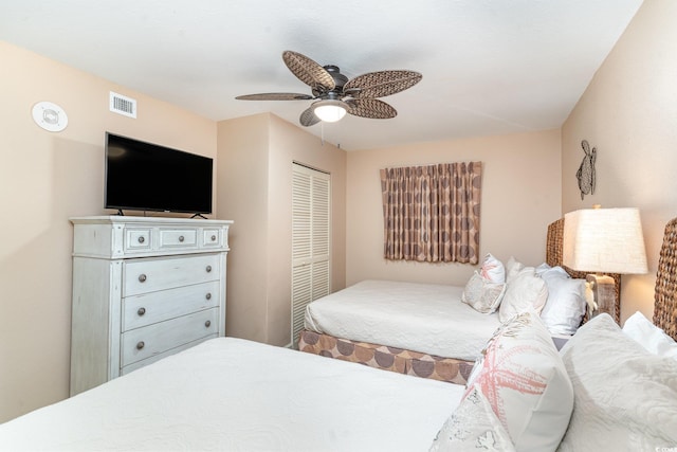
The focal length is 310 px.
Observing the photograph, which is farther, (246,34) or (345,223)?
(345,223)

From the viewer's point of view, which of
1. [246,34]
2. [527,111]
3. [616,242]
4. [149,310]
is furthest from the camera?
[527,111]

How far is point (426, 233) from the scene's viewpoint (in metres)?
4.00

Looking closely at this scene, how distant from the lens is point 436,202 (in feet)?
12.9

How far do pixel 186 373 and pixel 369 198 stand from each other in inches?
135

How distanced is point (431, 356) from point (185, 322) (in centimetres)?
185

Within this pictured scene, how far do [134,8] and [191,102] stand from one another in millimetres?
1234

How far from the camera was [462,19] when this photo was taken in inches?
65.7

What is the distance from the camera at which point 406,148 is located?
13.7 feet

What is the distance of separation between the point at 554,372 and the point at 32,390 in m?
2.87

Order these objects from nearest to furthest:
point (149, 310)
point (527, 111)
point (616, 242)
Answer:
point (616, 242)
point (149, 310)
point (527, 111)

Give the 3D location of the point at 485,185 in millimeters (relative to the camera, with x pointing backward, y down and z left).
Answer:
(-3785, -485, -1768)

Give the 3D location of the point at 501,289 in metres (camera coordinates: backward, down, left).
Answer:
(-2.47, 0.50, -1.29)

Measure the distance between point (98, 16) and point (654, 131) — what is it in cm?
278

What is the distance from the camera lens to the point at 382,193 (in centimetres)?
430

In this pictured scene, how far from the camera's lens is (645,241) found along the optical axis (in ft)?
4.79

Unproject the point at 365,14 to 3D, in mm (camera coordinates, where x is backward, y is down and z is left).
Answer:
(-1620, -1093, -139)

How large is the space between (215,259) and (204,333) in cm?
61

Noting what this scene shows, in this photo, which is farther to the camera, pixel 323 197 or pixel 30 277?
pixel 323 197

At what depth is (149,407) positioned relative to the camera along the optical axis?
3.62 ft

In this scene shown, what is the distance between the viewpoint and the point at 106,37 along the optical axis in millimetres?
1854

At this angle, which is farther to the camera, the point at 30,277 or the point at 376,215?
the point at 376,215

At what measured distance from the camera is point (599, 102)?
2137 millimetres
